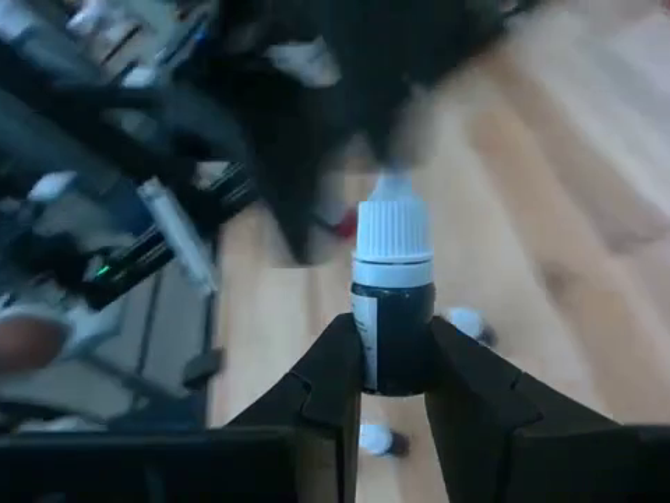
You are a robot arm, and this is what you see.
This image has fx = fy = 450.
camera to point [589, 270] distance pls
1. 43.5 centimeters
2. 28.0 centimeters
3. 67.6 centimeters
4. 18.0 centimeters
2.

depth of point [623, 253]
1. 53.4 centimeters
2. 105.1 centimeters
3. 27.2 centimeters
3.

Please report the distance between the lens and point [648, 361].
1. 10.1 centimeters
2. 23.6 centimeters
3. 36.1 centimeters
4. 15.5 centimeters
2.

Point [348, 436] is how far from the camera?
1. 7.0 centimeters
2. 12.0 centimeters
1.

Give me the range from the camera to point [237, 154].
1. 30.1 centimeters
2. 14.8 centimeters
2.

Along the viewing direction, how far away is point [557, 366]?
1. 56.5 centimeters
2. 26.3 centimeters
2.

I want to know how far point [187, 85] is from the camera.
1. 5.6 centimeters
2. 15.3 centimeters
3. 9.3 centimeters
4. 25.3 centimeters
2.

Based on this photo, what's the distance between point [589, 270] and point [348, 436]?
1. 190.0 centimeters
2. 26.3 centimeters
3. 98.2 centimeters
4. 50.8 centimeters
2.

